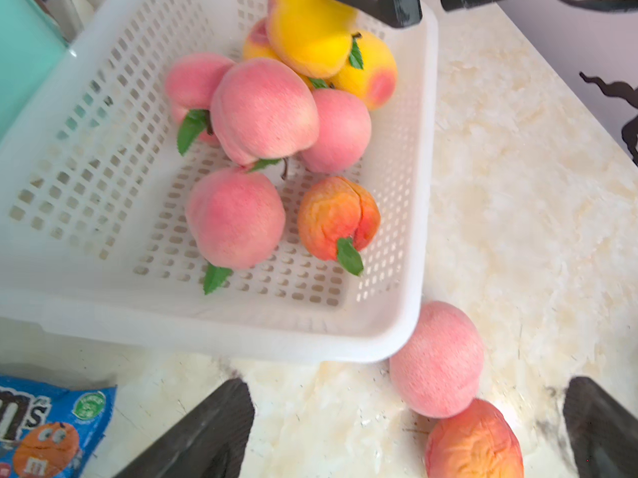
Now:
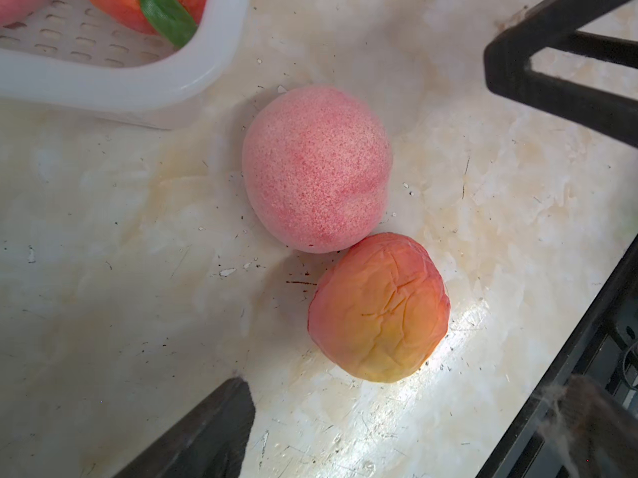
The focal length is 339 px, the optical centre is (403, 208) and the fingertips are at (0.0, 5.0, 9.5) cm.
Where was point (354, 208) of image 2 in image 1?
[464, 393]
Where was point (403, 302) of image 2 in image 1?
[499, 464]
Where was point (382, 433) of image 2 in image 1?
out of view
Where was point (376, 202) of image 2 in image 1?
[475, 386]
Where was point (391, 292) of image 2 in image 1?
[491, 456]
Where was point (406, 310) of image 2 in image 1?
[501, 470]
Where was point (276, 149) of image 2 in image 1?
[423, 359]
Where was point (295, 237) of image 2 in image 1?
[426, 410]
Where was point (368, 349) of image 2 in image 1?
out of view
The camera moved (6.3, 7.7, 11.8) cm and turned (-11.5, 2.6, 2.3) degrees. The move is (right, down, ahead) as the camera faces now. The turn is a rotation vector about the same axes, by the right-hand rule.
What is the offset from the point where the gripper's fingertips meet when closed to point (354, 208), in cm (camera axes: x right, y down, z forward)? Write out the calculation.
Match in image 1: (464, 393)
Lens distortion: small, but non-square pixels can throw off triangulation
Depth ≈ 16.2 cm
Right of the camera = (x - centre x) × depth / focal length = (354 - 403) × 16.2 / 339 = -2.3 cm
Down from the camera = (y - centre y) × depth / focal length = (208 - 208) × 16.2 / 339 = 0.0 cm
Offset = (right, down, depth) - fingertips = (-2.3, 0.0, 16.2) - (0.0, 5.0, 9.5) = (-2.3, -5.0, 6.7) cm
Would the fingertips close on that exact spot? no
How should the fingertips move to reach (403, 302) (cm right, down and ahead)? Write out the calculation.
Match in image 1: (499, 464)
Lens distortion: small
Corrected for the turn = (499, 464) rotated by (11.5, -2.6, -2.3) degrees = (480, 365)
Disparity in x = 480 - 403 = 77 px
Pixels from centre = 480 - 403 = 77 px
Depth = (focal length × move right - pixels from centre × move ahead) / disparity = (339 × 6.3 - 77 × 11.8) / 77 = (2135.7 - 908.6) / 77 = 1227.1 / 77 = 15.9 cm
Right of the camera ≈ 0.0 cm
Down from the camera ≈ 4.2 cm
Offset = (right, down, depth) - fingertips = (0.0, 4.2, 15.9) - (0.0, 5.0, 9.5) = (0.0, -0.8, 6.4) cm
Would the fingertips close on that exact spot? no
